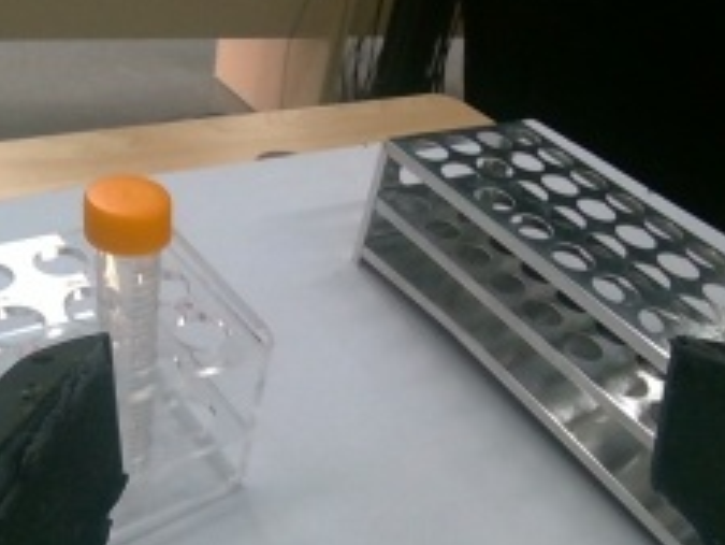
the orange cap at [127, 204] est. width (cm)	2.0
